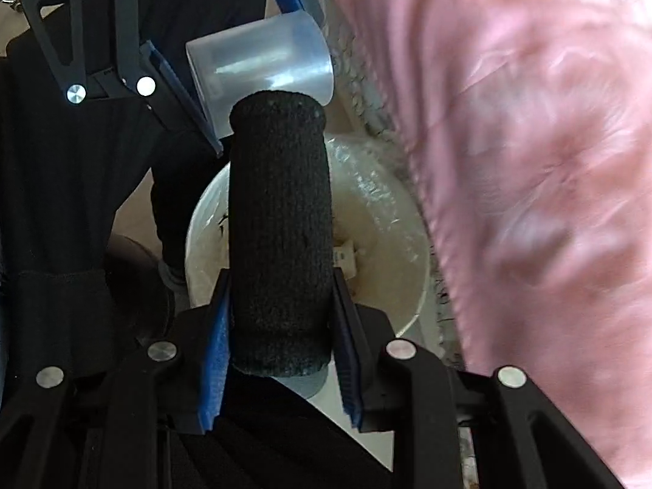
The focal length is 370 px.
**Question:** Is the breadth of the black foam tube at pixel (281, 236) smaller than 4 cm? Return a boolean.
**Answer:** True

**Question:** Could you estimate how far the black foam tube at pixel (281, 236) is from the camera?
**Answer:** 10 cm, roughly.

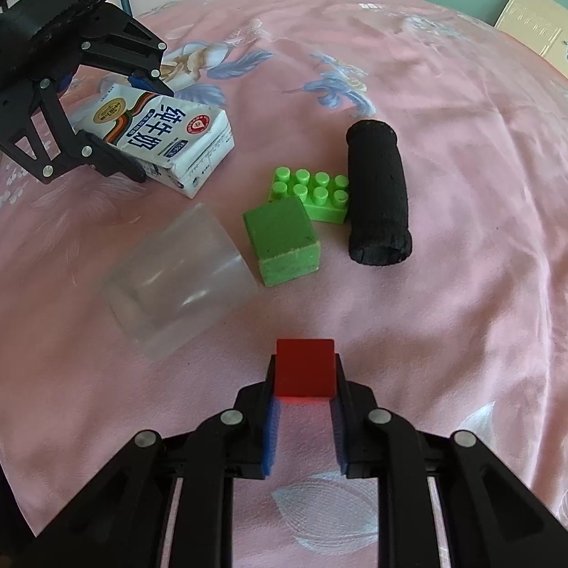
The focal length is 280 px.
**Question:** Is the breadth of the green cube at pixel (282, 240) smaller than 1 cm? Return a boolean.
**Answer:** False

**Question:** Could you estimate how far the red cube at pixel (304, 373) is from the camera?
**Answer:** 9 cm, roughly.

